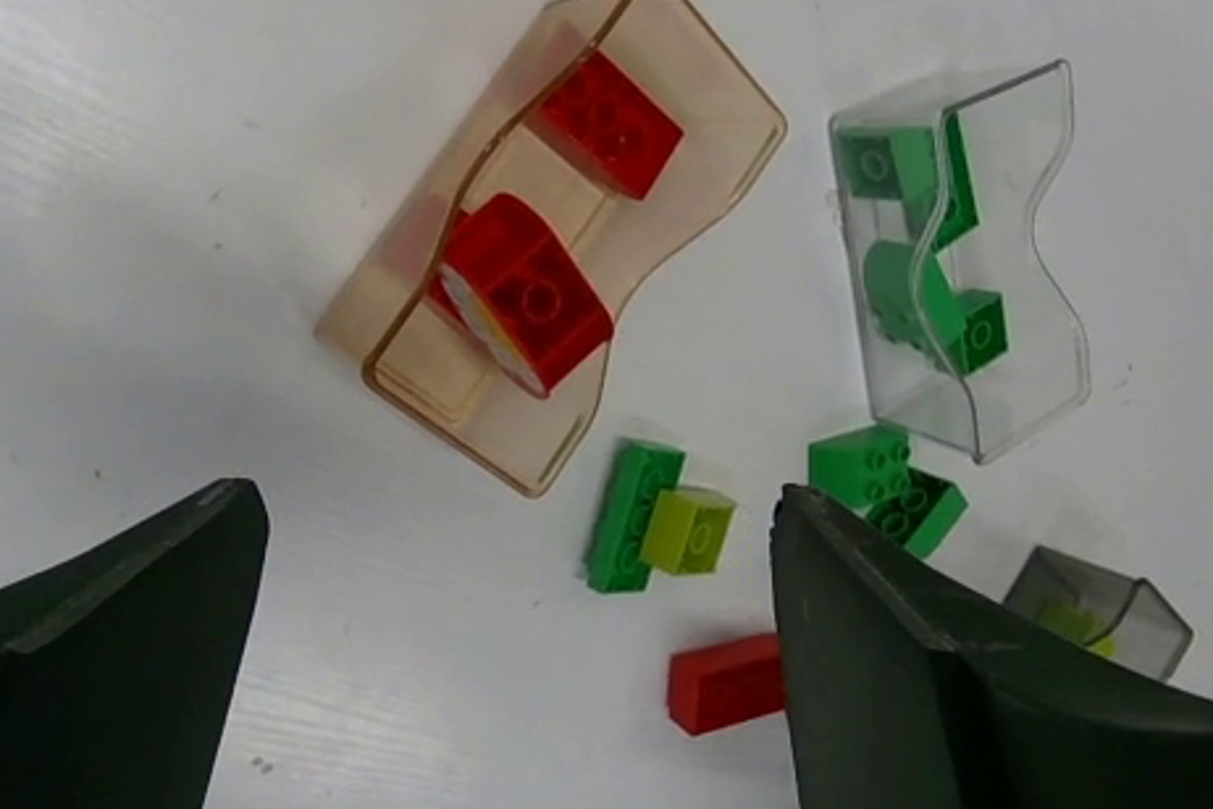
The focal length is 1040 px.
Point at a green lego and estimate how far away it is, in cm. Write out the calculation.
Position in the image: (647, 468)
Opposite edges: (610, 592), (655, 444)
Span in pixels = √((655 − 610)² + (592 − 444)²) = 155 px
Real span ≈ 6.5 cm
Depth = focal length × real span ÷ span in pixels = 1040 × 6.5 ÷ 155 = 43.6 cm
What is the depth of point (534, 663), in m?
0.440
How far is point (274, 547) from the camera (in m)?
0.371
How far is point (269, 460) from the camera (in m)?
0.364
